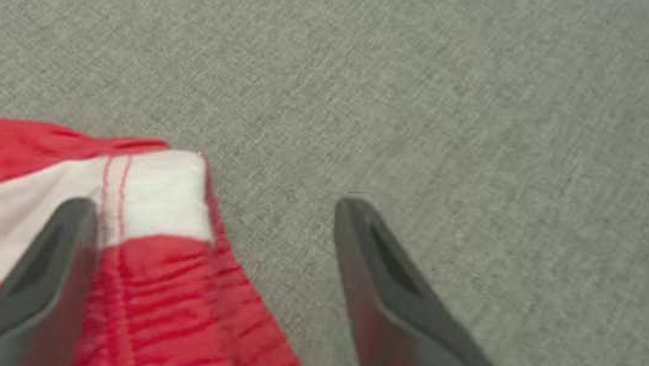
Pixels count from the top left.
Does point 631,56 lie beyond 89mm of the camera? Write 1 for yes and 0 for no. 1
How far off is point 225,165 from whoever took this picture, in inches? The camera is 6.0in from point 225,165.
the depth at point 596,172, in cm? Its depth is about 17.4cm.
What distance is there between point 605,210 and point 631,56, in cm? Around 5.6cm.
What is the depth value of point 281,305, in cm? I'd estimate 13.8cm.
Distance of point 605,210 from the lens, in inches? The depth is 6.6in.
